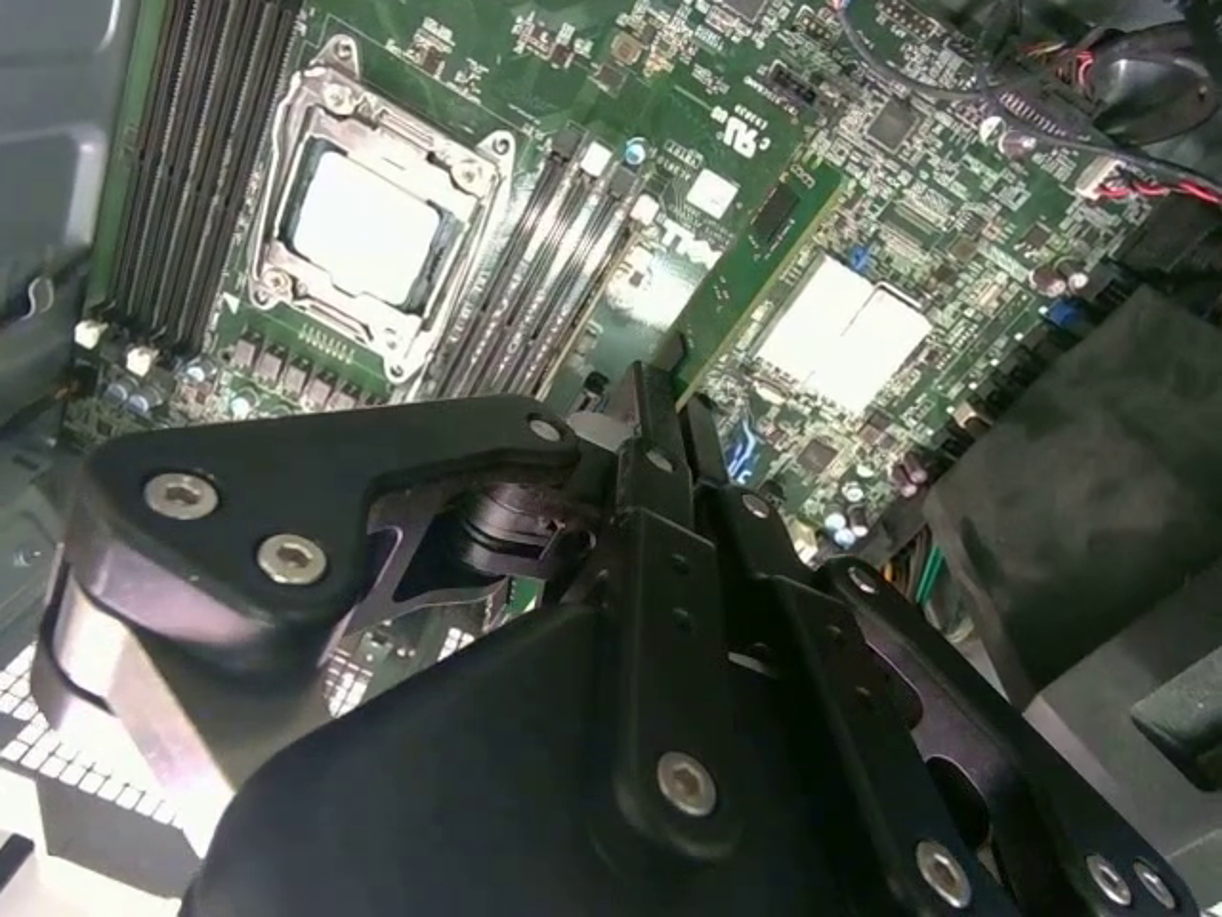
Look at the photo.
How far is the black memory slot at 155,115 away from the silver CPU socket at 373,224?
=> 7.9 centimeters.
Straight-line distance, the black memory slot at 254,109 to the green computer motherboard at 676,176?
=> 14.0 centimeters.
